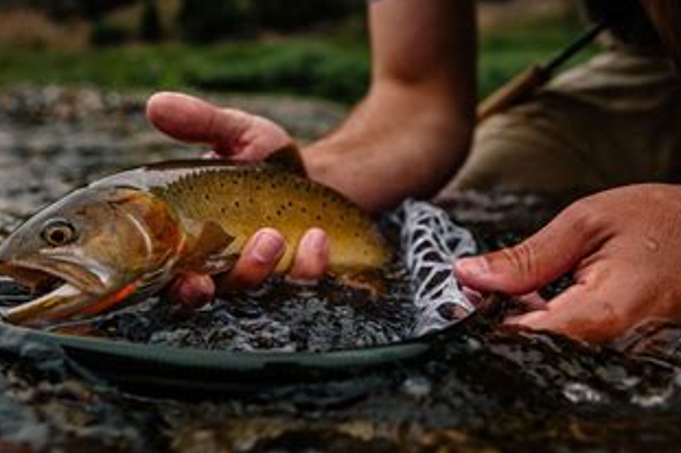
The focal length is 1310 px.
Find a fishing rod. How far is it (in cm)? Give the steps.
Position in the image: (535, 75)
Opposite edges: (478, 119), (605, 25)
Span in pixels = √((605 − 478)² + (119 − 25)²) = 158 px
Real span ≈ 20.0 cm
Distance = focal length × real span ÷ span in pixels = 1310 × 20.0 ÷ 158 = 165.8 cm
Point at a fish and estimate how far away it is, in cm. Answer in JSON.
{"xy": [174, 233], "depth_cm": 107.5}
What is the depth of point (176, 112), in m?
1.181
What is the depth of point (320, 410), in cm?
93.4
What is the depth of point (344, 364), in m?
0.938
